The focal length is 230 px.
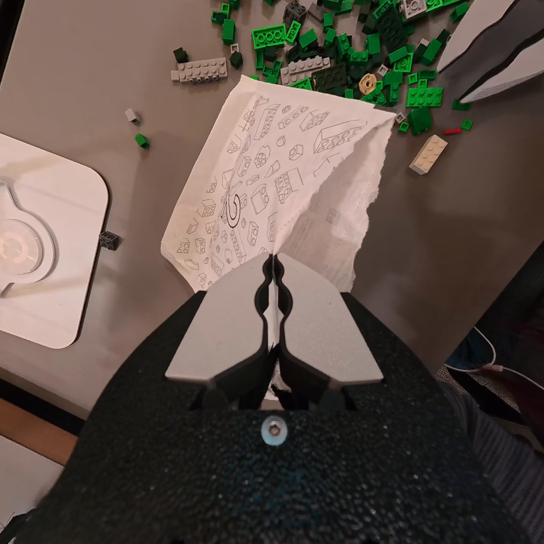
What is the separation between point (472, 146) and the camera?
0.761ft

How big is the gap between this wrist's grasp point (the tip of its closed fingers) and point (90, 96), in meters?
0.273

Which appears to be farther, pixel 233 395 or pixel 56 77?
pixel 56 77

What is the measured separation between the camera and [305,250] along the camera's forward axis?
139 mm

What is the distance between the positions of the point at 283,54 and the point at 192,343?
0.931 feet

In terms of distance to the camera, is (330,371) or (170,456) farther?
(330,371)

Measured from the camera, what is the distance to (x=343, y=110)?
13.0 cm

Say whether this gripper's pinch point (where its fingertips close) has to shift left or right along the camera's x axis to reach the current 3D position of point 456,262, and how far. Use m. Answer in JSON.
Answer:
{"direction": "right", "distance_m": 0.205}

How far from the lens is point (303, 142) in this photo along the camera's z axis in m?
0.139

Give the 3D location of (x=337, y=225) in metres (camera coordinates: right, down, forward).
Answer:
(0.039, -0.027, 0.136)

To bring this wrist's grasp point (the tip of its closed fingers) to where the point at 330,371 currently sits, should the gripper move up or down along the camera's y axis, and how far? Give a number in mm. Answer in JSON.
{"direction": "down", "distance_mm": 38}

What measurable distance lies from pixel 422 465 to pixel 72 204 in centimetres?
34.7

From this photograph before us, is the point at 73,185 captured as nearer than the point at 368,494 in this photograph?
No

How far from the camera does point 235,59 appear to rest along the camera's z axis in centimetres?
21.9

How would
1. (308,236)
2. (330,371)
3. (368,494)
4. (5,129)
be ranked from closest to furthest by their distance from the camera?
(368,494) < (330,371) < (308,236) < (5,129)

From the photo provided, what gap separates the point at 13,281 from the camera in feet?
0.881

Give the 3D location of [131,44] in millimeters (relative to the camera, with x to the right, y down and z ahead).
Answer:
(-141, -227, 228)

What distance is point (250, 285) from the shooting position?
3.93 inches

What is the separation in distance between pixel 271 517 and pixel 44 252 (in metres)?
0.349

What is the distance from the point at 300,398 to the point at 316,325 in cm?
24.7

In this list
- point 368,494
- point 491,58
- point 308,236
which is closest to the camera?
point 368,494

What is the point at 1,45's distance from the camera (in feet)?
0.769

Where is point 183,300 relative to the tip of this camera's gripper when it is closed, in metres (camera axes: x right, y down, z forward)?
(-0.107, 0.044, 0.130)

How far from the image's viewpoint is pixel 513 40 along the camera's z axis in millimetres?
214

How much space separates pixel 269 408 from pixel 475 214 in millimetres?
335

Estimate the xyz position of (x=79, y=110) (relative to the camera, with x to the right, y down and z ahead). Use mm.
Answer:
(-203, -170, 240)

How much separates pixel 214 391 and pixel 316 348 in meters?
0.032
